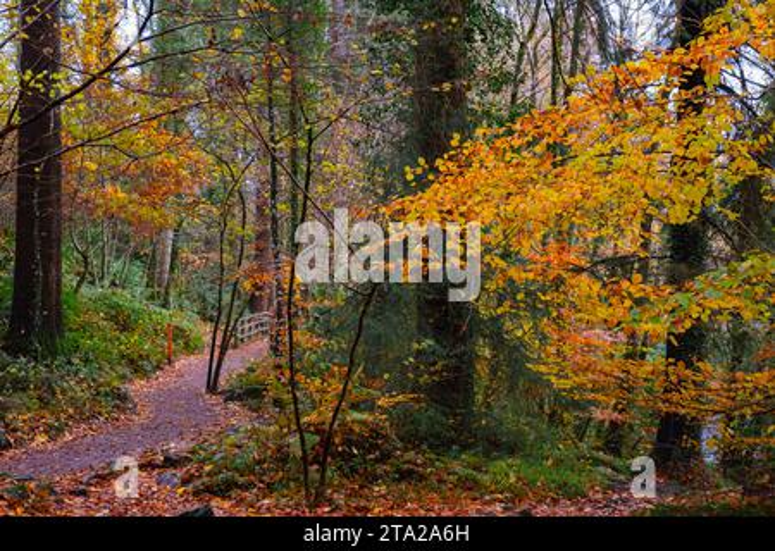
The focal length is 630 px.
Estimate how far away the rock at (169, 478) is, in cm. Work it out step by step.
Edge pixels: (157, 480), (181, 480)
True size ≈ 27.4 cm
Size in pixels = 181 - 157 = 24 px
Distance = focal length × true size / size in pixels = 630 × 27.4 / 24 = 719.2 cm
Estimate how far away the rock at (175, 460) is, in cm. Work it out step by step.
Edge pixels: (162, 458), (190, 459)
True size ≈ 35.5 cm
Size in pixels = √((190 - 162)² + (459 - 458)²) = 28 px
Distance = focal length × true size / size in pixels = 630 × 35.5 / 28 = 798.8 cm
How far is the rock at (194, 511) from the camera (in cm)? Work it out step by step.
Edge pixels: (177, 515), (214, 513)
True size ≈ 29.9 cm
Size in pixels = √((214 - 177)² + (515 - 513)²) = 37 px
Distance = focal length × true size / size in pixels = 630 × 29.9 / 37 = 509.1 cm
